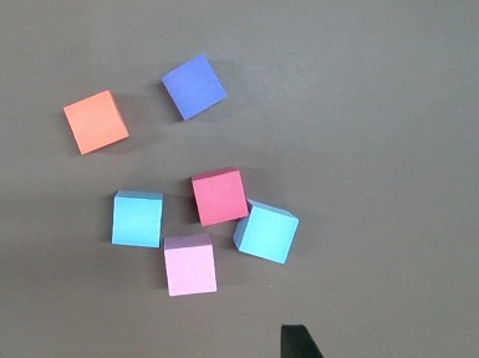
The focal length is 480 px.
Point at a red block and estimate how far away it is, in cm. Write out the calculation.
Pixel: (219, 189)
Endpoints: (215, 172), (225, 220)
Span in the image = √((225 - 215)² + (220 - 172)²) = 49 px
Physical span ≈ 6.2 cm
Depth = focal length · physical span / span in the image = 480 · 6.2 / 49 = 60.7 cm
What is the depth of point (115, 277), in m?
0.664
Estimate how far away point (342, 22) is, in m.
0.628
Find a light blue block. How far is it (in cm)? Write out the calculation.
Pixel: (265, 231)
Endpoints: (258, 257), (273, 207)
Span in the image = √((273 - 258)² + (257 - 207)²) = 52 px
Physical span ≈ 6.5 cm
Depth = focal length · physical span / span in the image = 480 · 6.5 / 52 = 60.0 cm
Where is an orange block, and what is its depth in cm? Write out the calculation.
Pixel: (97, 126)
Endpoints: (87, 99), (105, 145)
Span in the image = √((105 - 87)² + (145 - 99)²) = 49 px
Physical span ≈ 6.0 cm
Depth = focal length · physical span / span in the image = 480 · 6.0 / 49 = 58.8 cm
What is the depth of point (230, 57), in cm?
63.6
